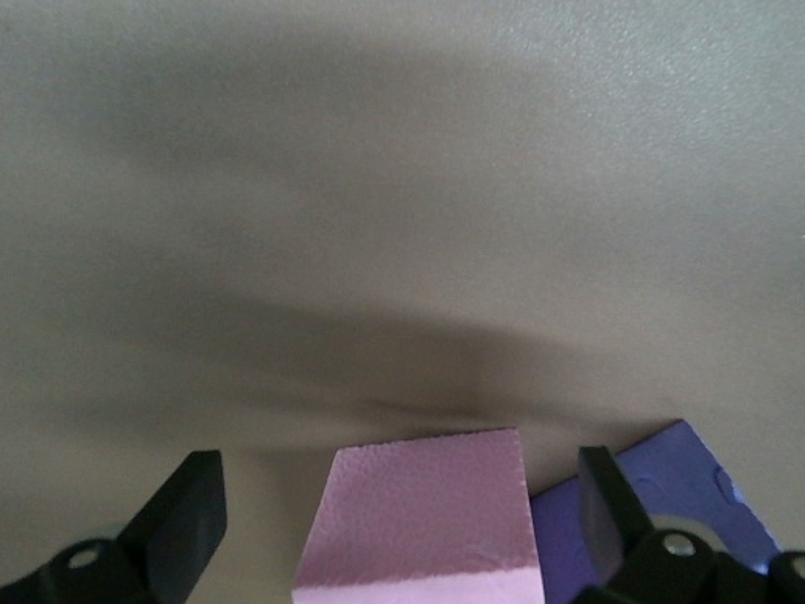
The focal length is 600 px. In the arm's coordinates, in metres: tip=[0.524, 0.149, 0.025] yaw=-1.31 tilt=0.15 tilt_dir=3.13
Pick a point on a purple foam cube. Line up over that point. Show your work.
Purple foam cube: at (424, 522)
Spot straight below the gripper: (411, 399)
Error right in the image: about 0.006 m
Error up in the image: about -0.015 m
Image right, in the arm's axes = (cos(yaw), sin(yaw)) = (cos(-1.31), sin(-1.31)) = (0.258, -0.966)
Image up, in the arm's axes = (-sin(yaw), cos(yaw)) = (0.966, 0.258)
Move = error right * image right + error up * image up = 0.006 * (0.258, -0.966) + (-0.015) * (0.966, 0.258) = (-0.013, -0.010) m
Goal = tip + move = (0.524, 0.149) + (-0.013, -0.010) = (0.511, 0.139) m
Length of the move = sqrt((-0.013)^2 + (-0.010)^2) = 0.016 m
Lined up before moving (within 0.02 m)? 0.016 < 0.02, so yes
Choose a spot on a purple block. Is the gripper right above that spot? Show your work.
Purple block: at (679, 480)
Spot straight below the gripper: (411, 399)
Error right in the image: about 0.078 m
Error up in the image: about -0.013 m
Image right, in the arm's axes = (cos(yaw), sin(yaw)) = (cos(-1.31), sin(-1.31)) = (0.258, -0.966)
Image up, in the arm's axes = (-sin(yaw), cos(yaw)) = (0.966, 0.258)
Move = error right * image right + error up * image up = 0.078 * (0.258, -0.966) + (-0.013) * (0.966, 0.258) = (0.008, -0.079) m
Goal = tip + move = (0.524, 0.149) + (0.008, -0.079) = (0.532, 0.070) m
Length of the move = sqrt(0.008^2 + (-0.079)^2) = 0.079 m
Lined up (within 0.02 m)? 0.079 >= 0.02, so no
